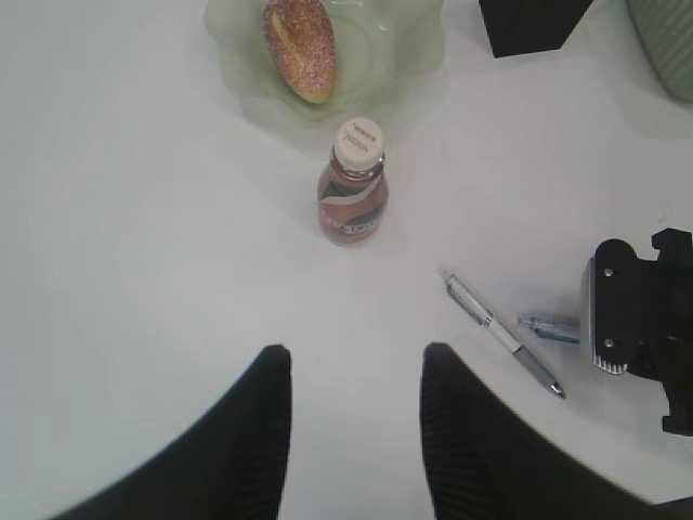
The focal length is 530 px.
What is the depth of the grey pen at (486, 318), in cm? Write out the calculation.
True size: about 14.4 cm
Edge pixels: (443, 275), (565, 398)
Apparent size = sqrt((565 - 443)^2 + (398 - 275)^2) = 173 px
Distance = focal length * true size / apparent size = 530 * 14.4 / 173 = 44.1 cm
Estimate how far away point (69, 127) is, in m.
0.51
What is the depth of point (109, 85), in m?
0.52
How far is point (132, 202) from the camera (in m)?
0.49
